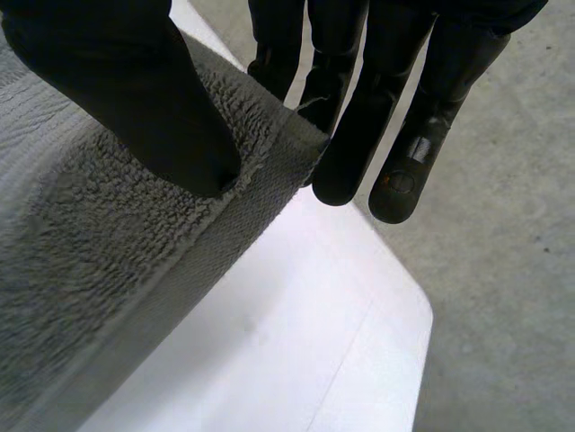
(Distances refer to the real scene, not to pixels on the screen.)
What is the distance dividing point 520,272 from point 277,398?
0.480m

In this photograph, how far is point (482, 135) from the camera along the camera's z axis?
54.6 centimetres

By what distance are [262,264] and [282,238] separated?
63 mm

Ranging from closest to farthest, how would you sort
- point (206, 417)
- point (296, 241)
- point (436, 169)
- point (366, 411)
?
point (206, 417), point (366, 411), point (296, 241), point (436, 169)

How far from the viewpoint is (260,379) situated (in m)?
0.329

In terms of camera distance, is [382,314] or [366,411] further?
[382,314]

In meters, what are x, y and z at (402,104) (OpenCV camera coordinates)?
(0.196, -0.179, 0.583)

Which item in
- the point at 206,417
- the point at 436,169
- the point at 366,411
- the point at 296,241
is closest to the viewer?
the point at 206,417

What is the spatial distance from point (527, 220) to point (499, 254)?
0.073 metres

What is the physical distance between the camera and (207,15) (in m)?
0.696

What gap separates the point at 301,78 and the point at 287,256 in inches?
14.15

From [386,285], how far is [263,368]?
314 millimetres

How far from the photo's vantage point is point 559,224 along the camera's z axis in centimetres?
53.7

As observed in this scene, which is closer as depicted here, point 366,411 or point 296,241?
point 366,411

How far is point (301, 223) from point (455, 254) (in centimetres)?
30.4

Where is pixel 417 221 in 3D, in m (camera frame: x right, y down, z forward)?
(0.240, 0.016, 0.637)

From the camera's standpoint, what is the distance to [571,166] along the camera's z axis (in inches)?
19.95

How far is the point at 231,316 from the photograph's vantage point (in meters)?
0.345

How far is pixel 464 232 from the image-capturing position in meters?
0.605

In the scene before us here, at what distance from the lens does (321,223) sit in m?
0.557

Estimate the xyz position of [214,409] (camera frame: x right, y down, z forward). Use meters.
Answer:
(-0.057, 0.160, 0.286)

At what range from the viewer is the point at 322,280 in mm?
475

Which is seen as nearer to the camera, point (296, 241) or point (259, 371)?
point (259, 371)
